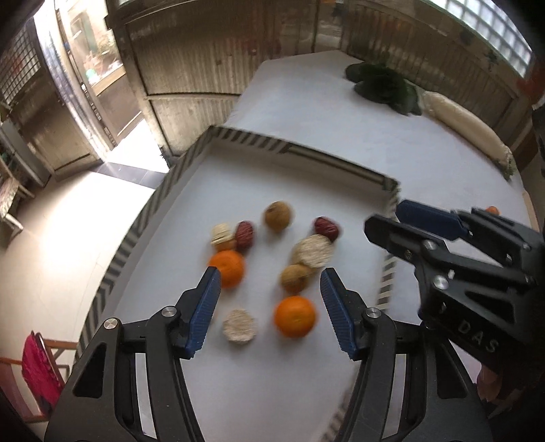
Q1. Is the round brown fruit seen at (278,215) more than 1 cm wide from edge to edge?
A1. Yes

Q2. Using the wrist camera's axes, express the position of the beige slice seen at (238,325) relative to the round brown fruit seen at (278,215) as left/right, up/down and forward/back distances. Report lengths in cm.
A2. 3.0 cm to the left, then 8.3 cm down, then 3.8 cm back

